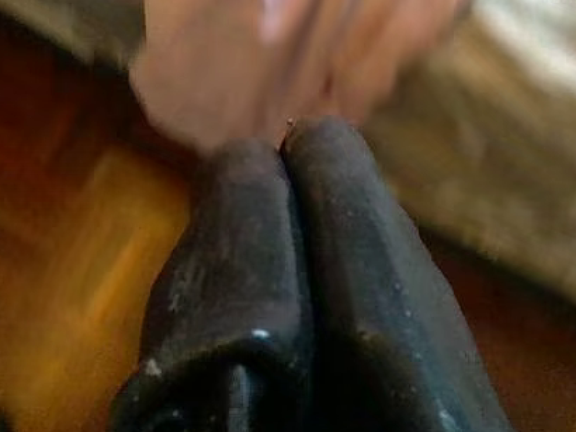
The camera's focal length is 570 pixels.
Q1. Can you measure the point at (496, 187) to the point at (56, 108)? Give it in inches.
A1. 24.7 inches

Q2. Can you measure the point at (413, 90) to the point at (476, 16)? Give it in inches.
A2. 2.4 inches

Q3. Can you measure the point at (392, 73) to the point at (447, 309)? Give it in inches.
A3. 13.0 inches

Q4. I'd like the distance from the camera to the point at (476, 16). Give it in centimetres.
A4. 33.7 centimetres

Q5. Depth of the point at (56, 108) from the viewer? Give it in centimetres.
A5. 79.2 centimetres

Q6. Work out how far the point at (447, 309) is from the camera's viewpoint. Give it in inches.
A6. 2.5 inches

